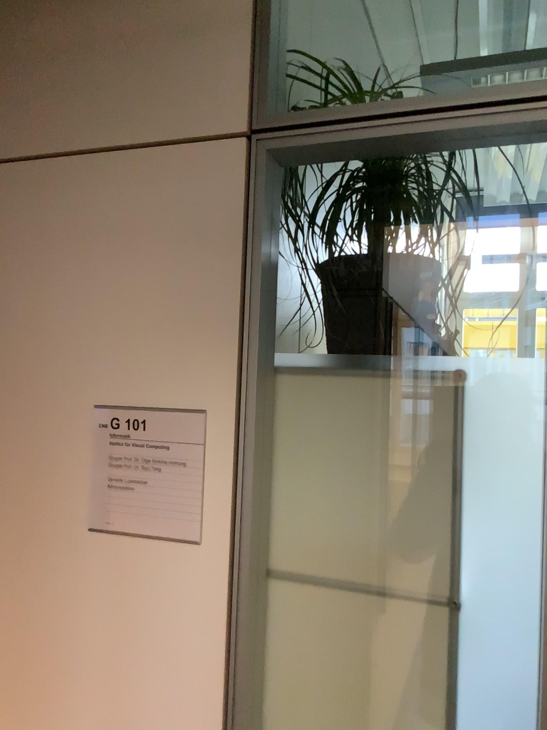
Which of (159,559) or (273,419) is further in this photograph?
(273,419)

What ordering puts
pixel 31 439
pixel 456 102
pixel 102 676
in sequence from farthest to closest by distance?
pixel 31 439, pixel 102 676, pixel 456 102

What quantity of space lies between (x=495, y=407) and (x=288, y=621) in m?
0.50

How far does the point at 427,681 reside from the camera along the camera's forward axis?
3.10 feet

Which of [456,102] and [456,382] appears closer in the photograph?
[456,102]

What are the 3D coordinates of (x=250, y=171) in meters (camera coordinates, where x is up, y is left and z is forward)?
(0.30, 0.04, 0.98)

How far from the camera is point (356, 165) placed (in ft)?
4.01

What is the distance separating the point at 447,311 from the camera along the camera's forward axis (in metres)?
1.14

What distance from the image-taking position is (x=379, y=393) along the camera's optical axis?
100 centimetres

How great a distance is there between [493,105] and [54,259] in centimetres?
77

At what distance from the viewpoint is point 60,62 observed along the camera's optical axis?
1.12 meters

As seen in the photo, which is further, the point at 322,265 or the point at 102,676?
the point at 322,265

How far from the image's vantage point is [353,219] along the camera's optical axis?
1194mm

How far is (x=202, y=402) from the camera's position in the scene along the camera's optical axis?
986mm

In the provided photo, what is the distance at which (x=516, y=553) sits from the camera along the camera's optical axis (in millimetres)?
907

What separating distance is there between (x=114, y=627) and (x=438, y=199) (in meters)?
1.03

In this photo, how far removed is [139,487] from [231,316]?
0.32m

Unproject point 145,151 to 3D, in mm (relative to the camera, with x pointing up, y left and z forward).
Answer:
(356, 220, 1049)

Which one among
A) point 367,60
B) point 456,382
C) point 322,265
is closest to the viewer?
point 456,382

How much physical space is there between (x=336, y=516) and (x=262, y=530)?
0.42ft

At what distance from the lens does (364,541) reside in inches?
39.1

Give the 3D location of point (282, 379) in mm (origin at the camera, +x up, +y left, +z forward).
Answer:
(-39, -17, 1061)

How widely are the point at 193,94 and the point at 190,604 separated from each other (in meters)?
0.84
